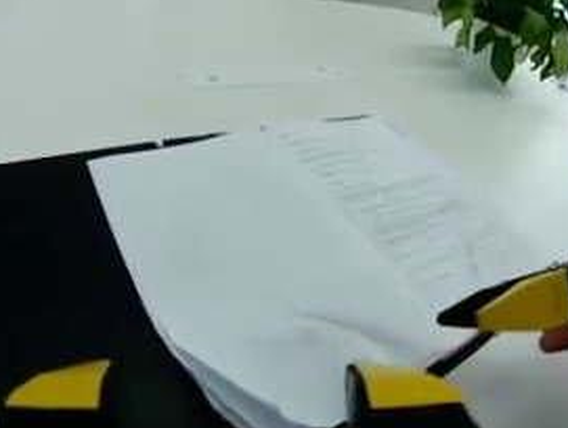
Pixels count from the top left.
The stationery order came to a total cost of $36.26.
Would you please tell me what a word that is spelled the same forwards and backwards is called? It is called a palindrome.
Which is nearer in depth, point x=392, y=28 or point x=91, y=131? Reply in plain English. Going with point x=91, y=131.
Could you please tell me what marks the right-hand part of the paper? Blurry lines of text
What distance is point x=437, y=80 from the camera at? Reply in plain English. It's 80.2 centimeters away.
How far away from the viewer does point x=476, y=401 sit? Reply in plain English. Looks like 26.3 centimeters.
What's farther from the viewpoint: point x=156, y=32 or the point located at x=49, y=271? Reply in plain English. Point x=156, y=32 sits farther back.
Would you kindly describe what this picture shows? White sheets of paper, some with faint print, lie partly over a black surface on a white table, with yellow and black gripper parts in front and green leaves in the upper right corner.
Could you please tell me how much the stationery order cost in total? The stationery order cost $36.26 in total.
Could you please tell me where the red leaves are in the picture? The leaves are green, at the top right.
